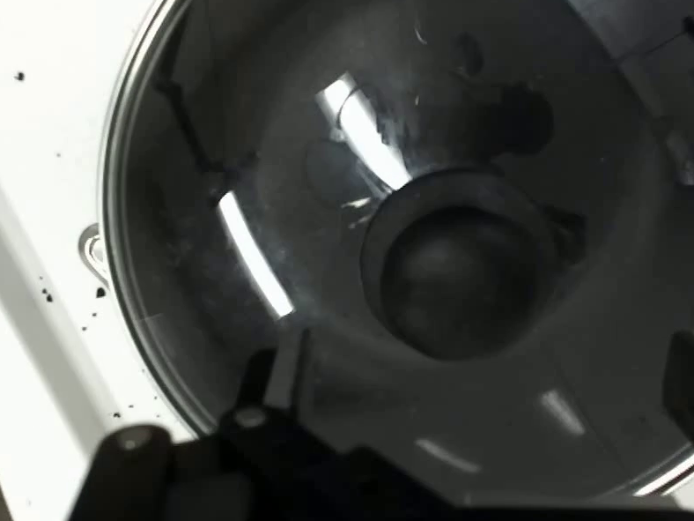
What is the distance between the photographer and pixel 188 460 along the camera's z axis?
0.357 ft

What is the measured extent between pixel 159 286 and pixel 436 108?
154 millimetres

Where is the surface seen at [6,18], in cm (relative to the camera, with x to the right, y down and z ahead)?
(-17.5, -12.4, 34.2)

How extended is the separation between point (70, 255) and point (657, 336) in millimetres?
312

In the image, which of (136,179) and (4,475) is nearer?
(136,179)

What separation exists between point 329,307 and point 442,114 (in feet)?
0.370

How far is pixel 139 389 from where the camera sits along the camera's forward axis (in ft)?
1.299

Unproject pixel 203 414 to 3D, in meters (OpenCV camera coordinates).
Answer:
(-0.060, 0.064, 0.268)

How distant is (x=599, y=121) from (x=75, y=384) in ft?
1.073

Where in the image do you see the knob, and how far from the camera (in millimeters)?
[461, 287], 169 millimeters

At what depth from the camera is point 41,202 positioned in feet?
1.209

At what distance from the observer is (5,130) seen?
0.359m

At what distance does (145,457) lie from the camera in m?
0.101

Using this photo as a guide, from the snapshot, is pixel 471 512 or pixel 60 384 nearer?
pixel 471 512

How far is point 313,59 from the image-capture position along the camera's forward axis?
0.312 meters

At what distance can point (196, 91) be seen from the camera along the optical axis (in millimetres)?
286

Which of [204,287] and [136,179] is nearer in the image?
[136,179]

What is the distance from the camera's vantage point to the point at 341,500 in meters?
0.087
